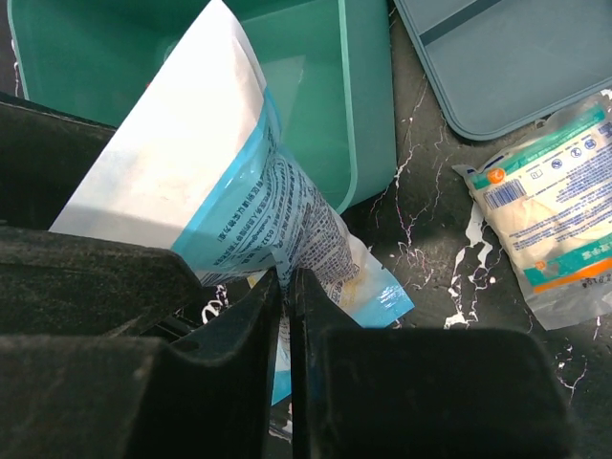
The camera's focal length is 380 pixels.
**Distance of the spot at [52, 312] from the lens?
A) 4 cm
B) 7 cm**
B

**Distance of the spot at [463, 207] from the lens?
A) 78 cm
B) 26 cm
C) 45 cm**
B

**Distance of the spot at [243, 426] from the lens?
A) 5 cm
B) 11 cm
C) 3 cm
D) 7 cm**
D

**Distance of the spot at [162, 145] from the lens?
A) 6 cm
B) 14 cm
C) 4 cm
D) 9 cm**
D

**Distance of the spot at [7, 268] from the lens?
A) 6 cm
B) 3 cm**
A

**Distance of the spot at [336, 98] from the lens?
A) 45 cm
B) 28 cm
C) 72 cm**
B

